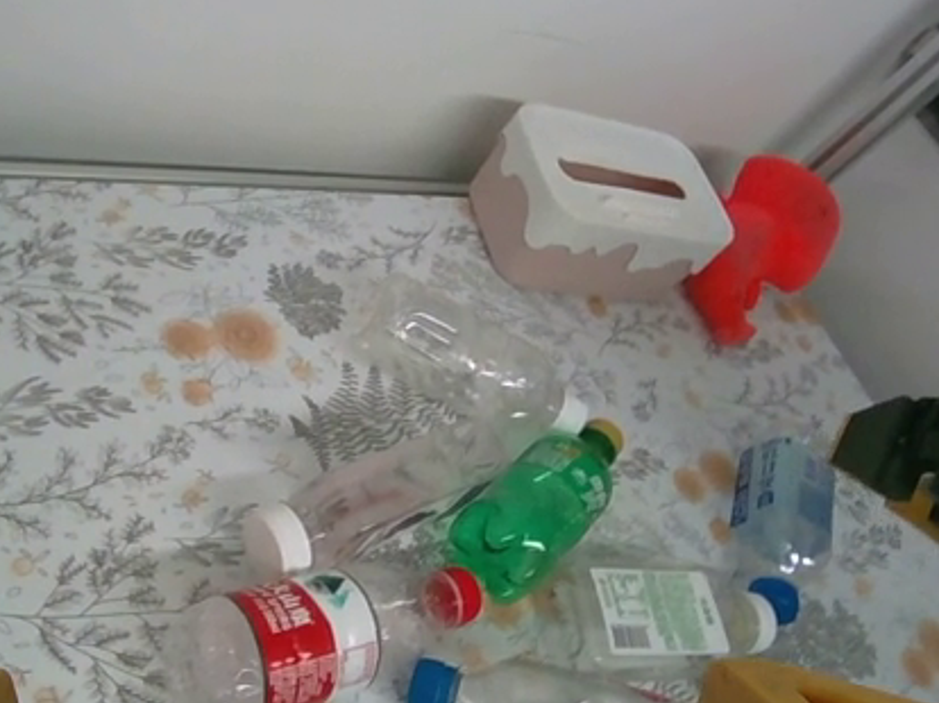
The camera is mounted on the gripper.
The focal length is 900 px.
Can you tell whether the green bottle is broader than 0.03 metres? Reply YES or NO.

YES

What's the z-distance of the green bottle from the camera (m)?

The depth is 0.519 metres.

